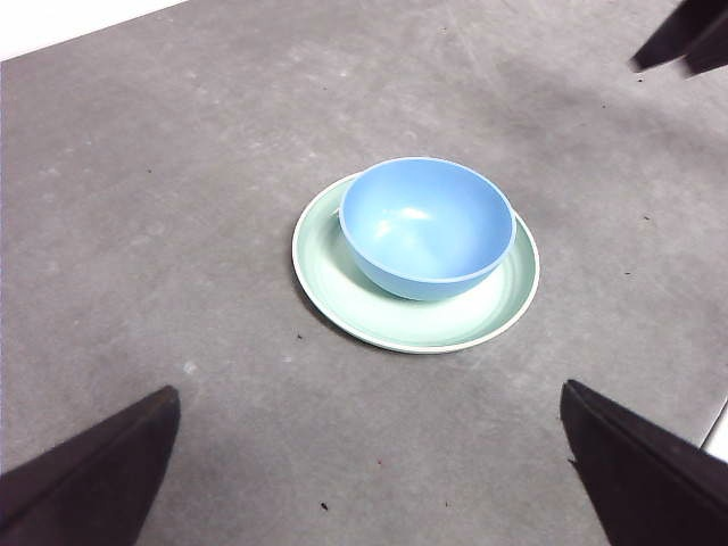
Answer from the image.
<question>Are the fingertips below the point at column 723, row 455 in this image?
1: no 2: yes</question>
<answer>1</answer>
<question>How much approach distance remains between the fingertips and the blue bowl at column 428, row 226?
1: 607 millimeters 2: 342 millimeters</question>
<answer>2</answer>
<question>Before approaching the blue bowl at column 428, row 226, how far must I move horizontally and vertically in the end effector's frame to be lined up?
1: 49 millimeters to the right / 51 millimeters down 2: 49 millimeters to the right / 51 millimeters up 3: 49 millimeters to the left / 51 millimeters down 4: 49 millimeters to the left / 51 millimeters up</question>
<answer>1</answer>
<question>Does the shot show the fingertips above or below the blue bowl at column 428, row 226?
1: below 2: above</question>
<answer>1</answer>
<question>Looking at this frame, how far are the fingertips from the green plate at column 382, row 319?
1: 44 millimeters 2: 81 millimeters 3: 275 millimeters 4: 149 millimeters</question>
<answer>3</answer>
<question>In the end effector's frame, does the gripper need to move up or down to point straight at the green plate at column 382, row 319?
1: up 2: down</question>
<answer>2</answer>
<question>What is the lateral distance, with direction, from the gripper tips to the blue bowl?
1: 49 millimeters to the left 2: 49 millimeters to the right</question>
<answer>2</answer>
